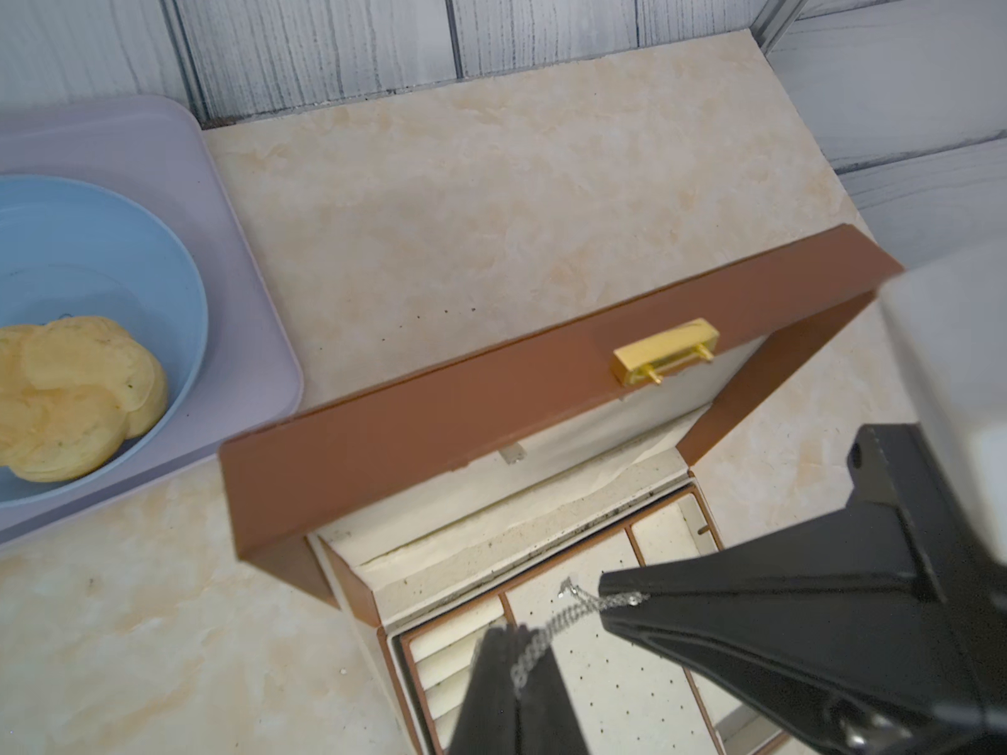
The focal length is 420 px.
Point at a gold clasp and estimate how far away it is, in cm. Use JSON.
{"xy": [666, 353], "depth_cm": 11.7}
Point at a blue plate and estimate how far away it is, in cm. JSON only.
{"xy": [34, 262], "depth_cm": 27.2}
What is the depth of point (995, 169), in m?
0.428
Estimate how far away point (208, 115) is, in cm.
34.4
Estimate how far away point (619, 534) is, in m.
0.271
